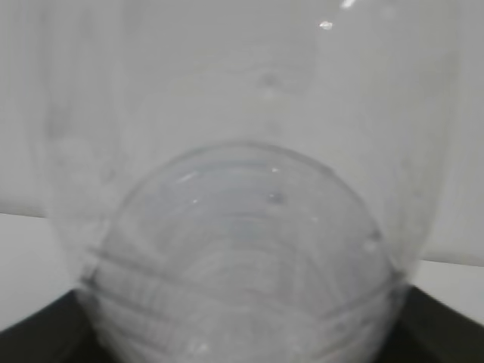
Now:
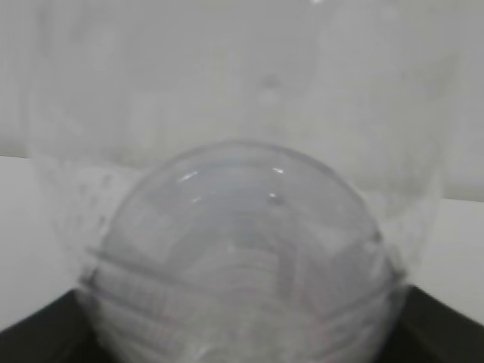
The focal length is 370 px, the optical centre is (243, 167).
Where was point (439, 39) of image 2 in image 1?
[347, 160]
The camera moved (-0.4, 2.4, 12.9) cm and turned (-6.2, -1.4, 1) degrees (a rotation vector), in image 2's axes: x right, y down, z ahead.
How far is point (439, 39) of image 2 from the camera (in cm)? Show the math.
Same point in image 1: (347, 160)
Lens distortion: small
With the camera's turn undone = (347, 160) rotated by (6.2, 1.4, -1) degrees = (357, 118)
Disparity in x = 357 − 439 = -82 px
Pixels from centre = 357 − 243 = 114 px
Depth = (focal length × move right − pixels from centre × move ahead) ÷ disparity = (370 × (-0.4) − 114 × 12.9) ÷ (-82) = (-148 − 1470.6) ÷ (-82) = -1618.6 ÷ (-82) = 19.7 cm
